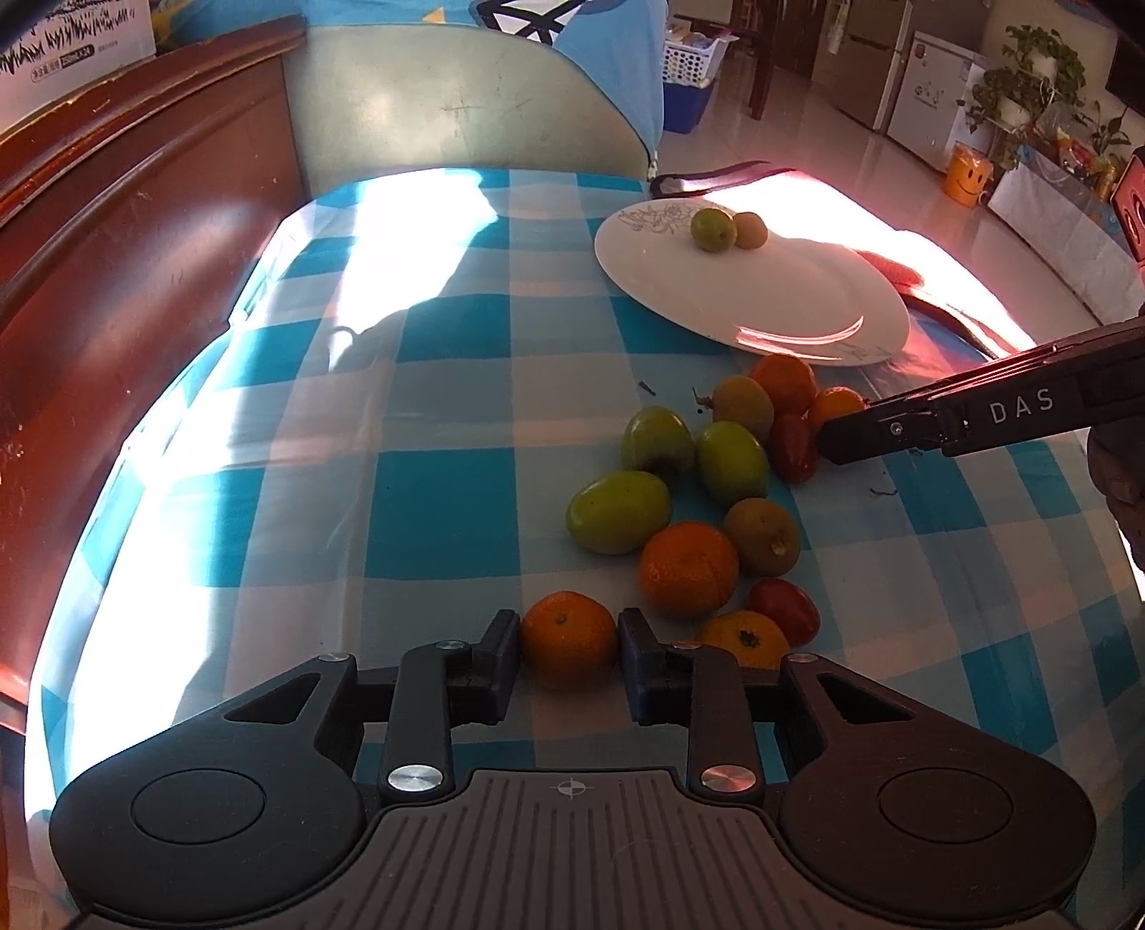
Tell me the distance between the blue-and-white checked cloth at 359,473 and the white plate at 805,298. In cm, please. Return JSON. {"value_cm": 27.1}
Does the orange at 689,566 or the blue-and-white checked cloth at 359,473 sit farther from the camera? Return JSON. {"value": "blue-and-white checked cloth"}
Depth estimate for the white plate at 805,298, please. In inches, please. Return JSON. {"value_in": 11.6}
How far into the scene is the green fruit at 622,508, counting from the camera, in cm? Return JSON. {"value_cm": 17.6}
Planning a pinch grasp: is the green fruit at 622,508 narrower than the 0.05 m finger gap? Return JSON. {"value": true}
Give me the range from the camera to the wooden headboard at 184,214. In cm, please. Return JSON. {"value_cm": 20.9}
